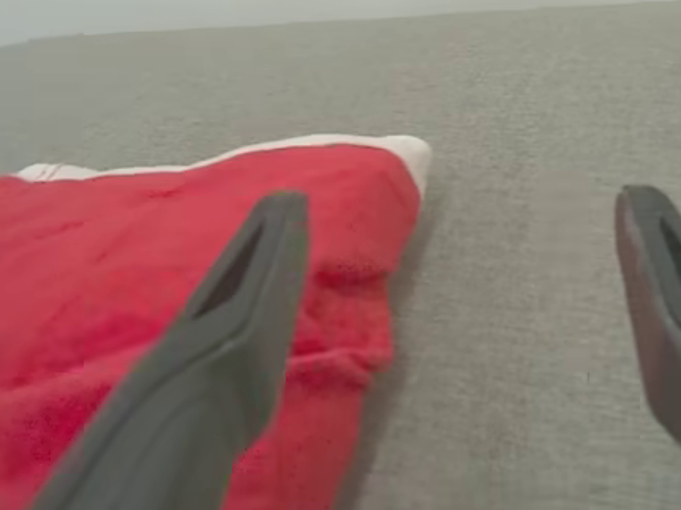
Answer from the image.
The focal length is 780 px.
Question: Who's farther from the camera here, the garment at pixel (15, 356) or the surface at (173, 79)?
Answer: the surface at (173, 79)

Question: Who's farther from the camera here, the surface at (454, 60) or the surface at (481, 288)?
Answer: the surface at (454, 60)

Question: Who's farther from the camera here, the surface at (46, 411) or the surface at (274, 48)?
Answer: the surface at (274, 48)

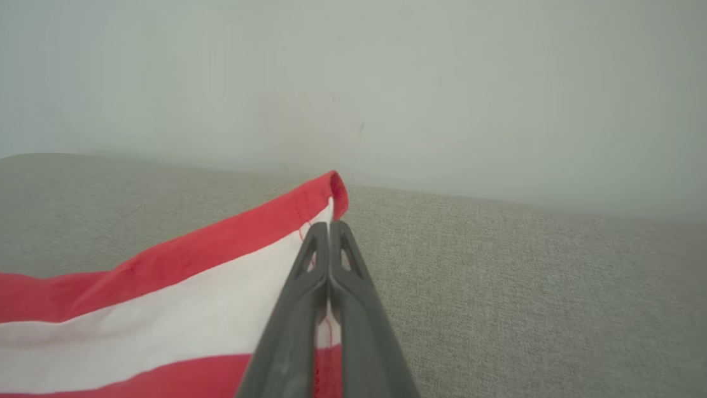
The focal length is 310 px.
Question: Who's farther from the camera here, the pale wall at pixel (340, 65) or the cushion at pixel (537, 300)?
Answer: the pale wall

Question: Who's farther from the camera here, the surface at (242, 17) or the surface at (36, 72)?
Answer: the surface at (36, 72)

Question: Who's farther from the camera here, the surface at (90, 74) or the surface at (312, 43)?
Answer: the surface at (90, 74)

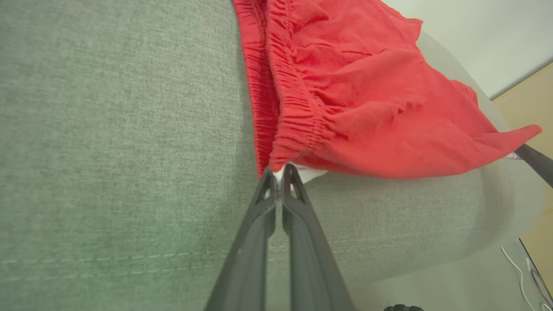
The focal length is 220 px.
Question: Who's farther from the camera here, the surface at (237, 67) or the surface at (67, 223)?
Answer: the surface at (237, 67)

Question: Who's farther from the camera here, the surface at (95, 249) or the surface at (176, 121)?
Answer: the surface at (176, 121)

Question: Who's farther from the camera here, the surface at (503, 24) or the surface at (151, 140)?
Answer: the surface at (503, 24)

